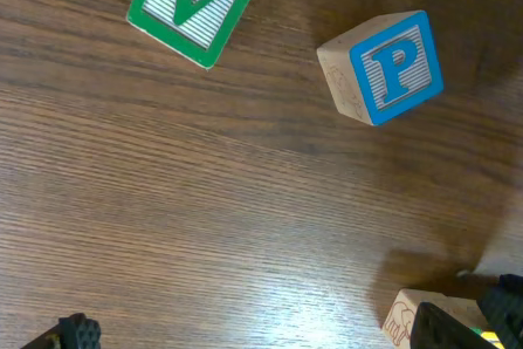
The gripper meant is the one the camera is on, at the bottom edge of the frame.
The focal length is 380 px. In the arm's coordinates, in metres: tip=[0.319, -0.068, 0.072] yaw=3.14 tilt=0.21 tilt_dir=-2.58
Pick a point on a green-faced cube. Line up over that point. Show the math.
Green-faced cube: at (186, 15)
Going straight down, the gripper lands at: (208, 211)
Gap right in the image ≈ -0.008 m
Gap up in the image ≈ 0.077 m
Image right, in the arm's axes = (cos(yaw), sin(yaw)) = (cos(3.14), sin(3.14)) = (-1.000, 0.002)
Image up, in the arm's axes = (-sin(yaw), cos(yaw)) = (-0.002, -1.000)
Move = gap right · image right + gap up · image up = -0.008 · (-1.000, 0.002) + 0.077 · (-0.002, -1.000) = (0.008, -0.077) m
Target = tip + move = (0.319, -0.068) + (0.008, -0.077) = (0.327, -0.145) m
Distance to move = √(0.008² + (-0.077)²) = 0.077 m
Lined up before moving (within 0.02 m)? 0.077 ≥ 0.02, so no
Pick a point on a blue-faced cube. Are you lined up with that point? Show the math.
Blue-faced cube: at (378, 61)
Going straight down, the gripper lands at: (208, 211)
Gap right in the image ≈ 0.057 m
Gap up in the image ≈ 0.065 m
Image right, in the arm's axes = (cos(yaw), sin(yaw)) = (cos(3.14), sin(3.14)) = (-1.000, 0.002)
Image up, in the arm's axes = (-sin(yaw), cos(yaw)) = (-0.002, -1.000)
Move = gap right · image right + gap up · image up = 0.057 · (-1.000, 0.002) + 0.065 · (-0.002, -1.000) = (-0.057, -0.065) m
Target = tip + move = (0.319, -0.068) + (-0.057, -0.065) = (0.262, -0.133) m
Distance to move = √((-0.057)² + (-0.065)²) = 0.086 m
Lined up (within 0.02 m)? 0.086 ≥ 0.02, so no
